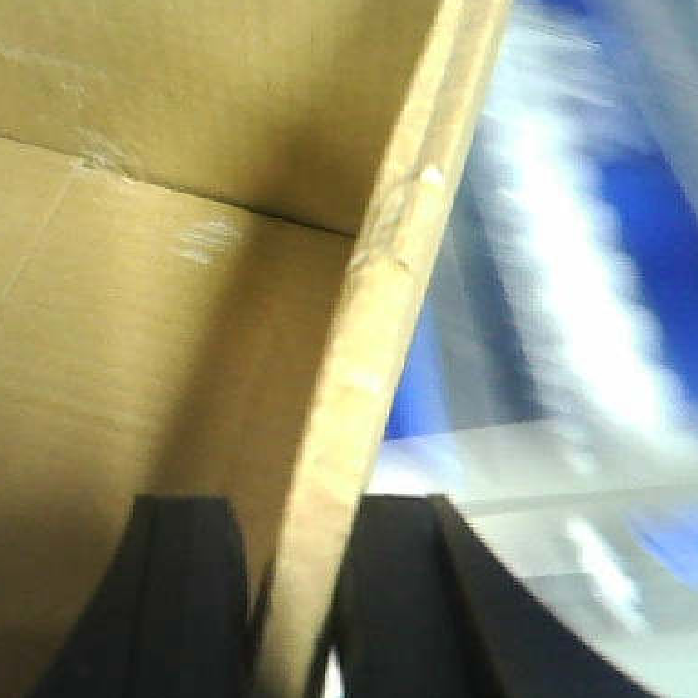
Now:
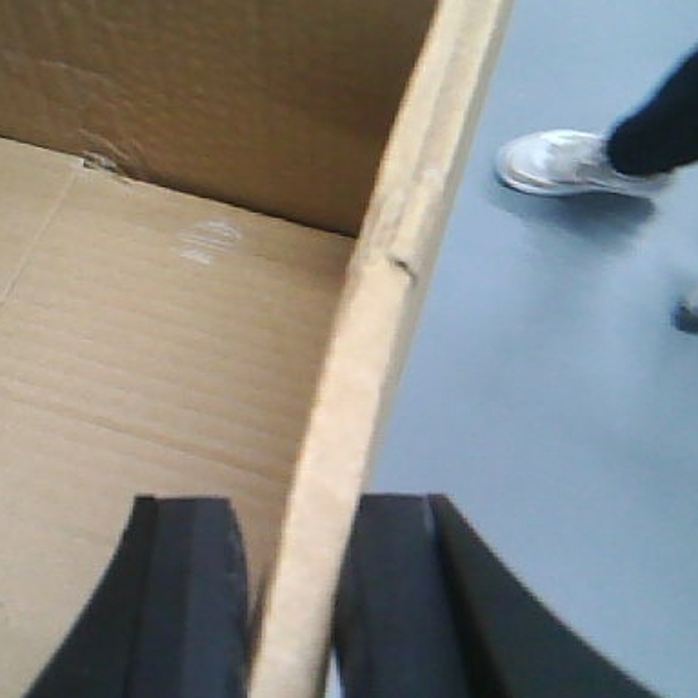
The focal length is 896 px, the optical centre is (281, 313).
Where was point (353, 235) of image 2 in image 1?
[352, 235]
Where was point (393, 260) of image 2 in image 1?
moved
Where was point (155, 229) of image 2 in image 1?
[154, 232]
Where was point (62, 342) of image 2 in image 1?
[60, 346]
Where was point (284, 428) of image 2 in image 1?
[283, 432]
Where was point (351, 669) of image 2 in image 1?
on the gripper
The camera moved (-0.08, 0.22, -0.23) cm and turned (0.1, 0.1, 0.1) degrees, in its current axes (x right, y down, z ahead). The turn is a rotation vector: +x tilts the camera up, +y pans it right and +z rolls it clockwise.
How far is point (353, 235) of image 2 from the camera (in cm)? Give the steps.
In image 1: (352, 235)
Lens distortion: small
Without the rotation = (352, 235) rotated by (-0.1, -0.1, -0.1) degrees = (350, 236)
Shift in x = 350 - 353 = -3 px, too small to triangulate
Estimated depth ≈ 36.1 cm
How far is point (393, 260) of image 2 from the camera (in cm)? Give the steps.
In image 1: it moved, so can't triangulate
Estimated depth ≈ 13.0 cm
